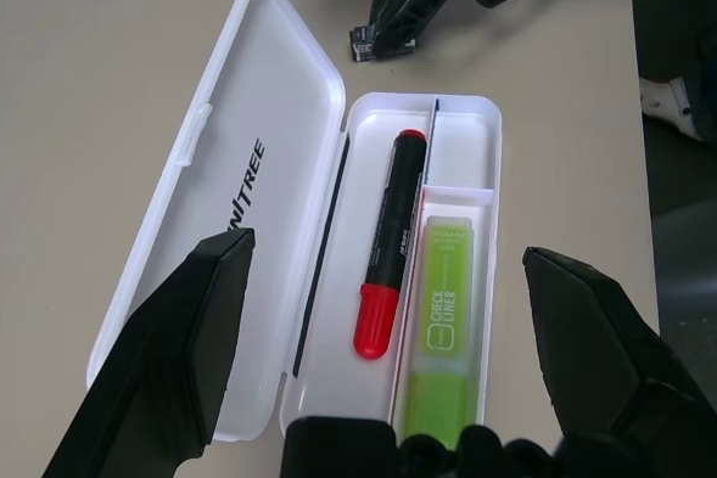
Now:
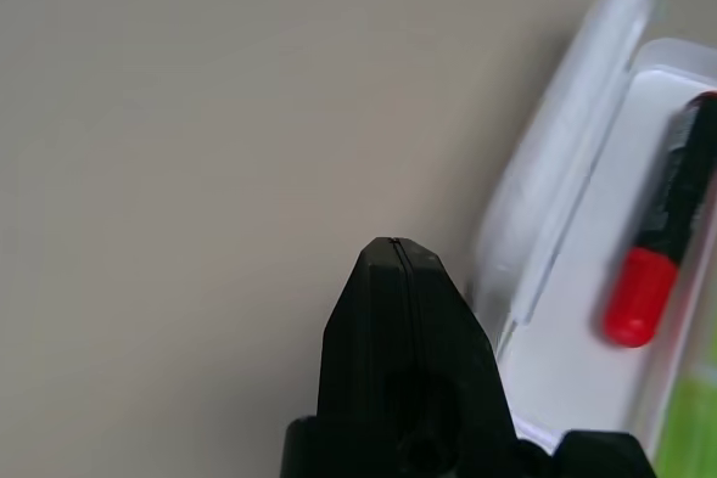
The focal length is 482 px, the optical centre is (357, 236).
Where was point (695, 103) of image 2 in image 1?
[395, 144]
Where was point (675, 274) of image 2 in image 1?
[397, 296]
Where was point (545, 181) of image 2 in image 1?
[289, 254]
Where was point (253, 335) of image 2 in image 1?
hidden
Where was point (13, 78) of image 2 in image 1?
out of view
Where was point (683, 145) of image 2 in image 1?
[388, 186]
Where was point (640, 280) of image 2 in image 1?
[369, 307]
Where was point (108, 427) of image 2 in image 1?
out of view
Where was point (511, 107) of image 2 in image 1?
hidden
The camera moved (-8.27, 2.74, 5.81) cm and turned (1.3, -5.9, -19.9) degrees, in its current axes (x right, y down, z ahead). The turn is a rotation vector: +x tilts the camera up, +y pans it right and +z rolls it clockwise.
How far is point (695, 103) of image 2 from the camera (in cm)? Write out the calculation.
Same point in image 1: (395, 144)
Lens distortion: small
With the camera's turn undone = (395, 144) rotated by (-1.3, 5.9, 19.9) degrees = (472, 181)
Shift in x = 472 - 695 = -223 px
Pixels from centre = 472 - 357 = 115 px
Depth = (focal length × move right - pixels from centre × move ahead) / shift = (482 × (-8.27) - 115 × 5.81) / (-223) = (-3986.14 - 668.15) / (-223) = -4654.29 / (-223) = 20.9 cm
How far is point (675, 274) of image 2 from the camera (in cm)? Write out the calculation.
Same point in image 1: (397, 296)
Lens distortion: small
With the camera's turn undone = (397, 296) rotated by (-1.3, 5.9, 19.9) degrees = (422, 327)
Shift in x = 422 - 675 = -253 px
Pixels from centre = 422 - 357 = 65 px
Depth = (focal length × move right - pixels from centre × move ahead) / shift = (482 × (-8.27) - 65 × 5.81) / (-253) = (-3986.14 - 377.65) / (-253) = -4363.79 / (-253) = 17.2 cm
